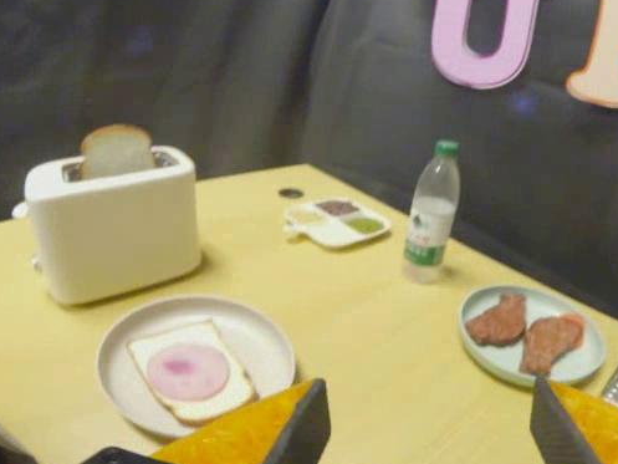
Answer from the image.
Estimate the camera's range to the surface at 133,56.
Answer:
Roughly 0.844 m.
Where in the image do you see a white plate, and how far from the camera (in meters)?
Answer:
258,345, 0.437 m
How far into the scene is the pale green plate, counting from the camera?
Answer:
Roughly 0.418 m.
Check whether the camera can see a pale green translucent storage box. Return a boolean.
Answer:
False
